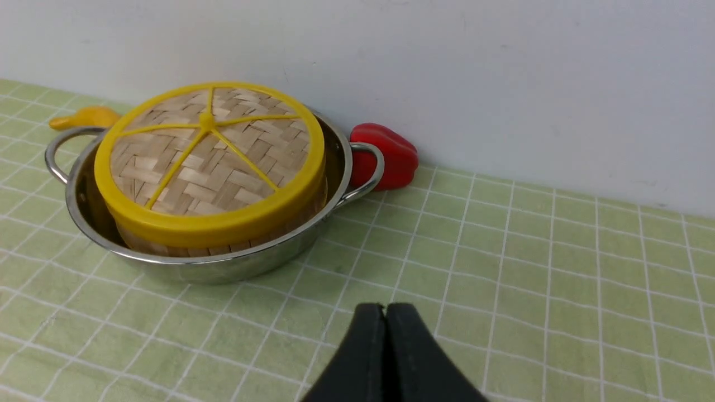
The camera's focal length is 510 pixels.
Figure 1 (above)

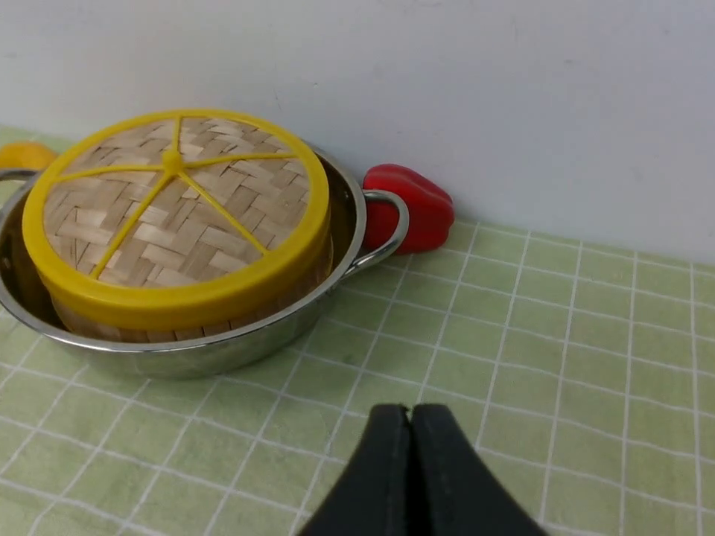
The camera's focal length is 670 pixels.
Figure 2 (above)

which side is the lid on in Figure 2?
left
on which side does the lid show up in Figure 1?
left
